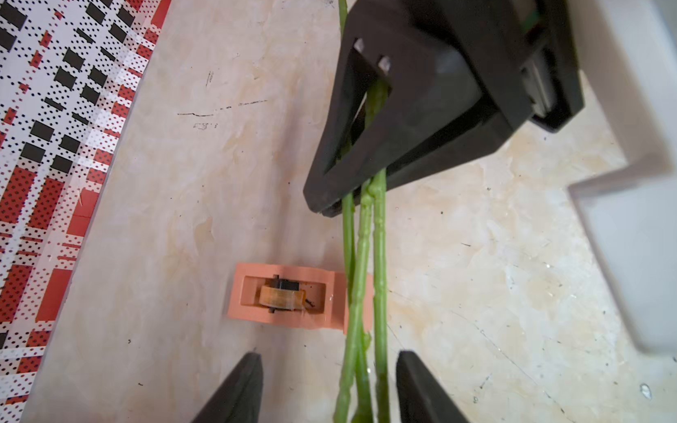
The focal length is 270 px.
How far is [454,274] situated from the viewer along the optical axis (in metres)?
0.239

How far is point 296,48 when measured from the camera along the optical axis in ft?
1.169

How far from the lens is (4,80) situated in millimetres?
317

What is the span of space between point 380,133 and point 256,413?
3.77 inches

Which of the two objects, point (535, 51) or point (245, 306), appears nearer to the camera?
point (535, 51)

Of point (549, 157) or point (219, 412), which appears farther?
point (549, 157)

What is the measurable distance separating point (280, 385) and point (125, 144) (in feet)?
1.277

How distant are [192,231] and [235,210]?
0.199ft

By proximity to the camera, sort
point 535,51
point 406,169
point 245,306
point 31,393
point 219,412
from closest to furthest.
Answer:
point 219,412, point 535,51, point 406,169, point 245,306, point 31,393

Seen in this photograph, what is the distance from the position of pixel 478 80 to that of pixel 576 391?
23.1 centimetres

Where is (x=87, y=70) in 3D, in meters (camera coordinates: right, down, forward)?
(-0.378, -0.199, 0.397)

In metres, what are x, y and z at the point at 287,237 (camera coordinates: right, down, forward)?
(-0.054, 0.026, 0.290)

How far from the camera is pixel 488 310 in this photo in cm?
22.6

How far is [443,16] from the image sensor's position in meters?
0.069

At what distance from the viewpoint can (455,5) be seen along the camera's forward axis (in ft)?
0.222

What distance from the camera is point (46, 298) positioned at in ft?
1.212

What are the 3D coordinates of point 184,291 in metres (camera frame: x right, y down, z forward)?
(-0.175, 0.085, 0.306)

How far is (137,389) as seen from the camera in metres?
0.291

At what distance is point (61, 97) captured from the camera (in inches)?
14.62

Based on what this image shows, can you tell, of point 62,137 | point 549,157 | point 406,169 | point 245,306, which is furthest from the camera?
point 62,137

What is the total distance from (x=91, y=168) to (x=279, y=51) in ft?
1.105

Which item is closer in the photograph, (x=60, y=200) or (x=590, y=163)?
(x=590, y=163)

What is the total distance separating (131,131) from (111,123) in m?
0.064
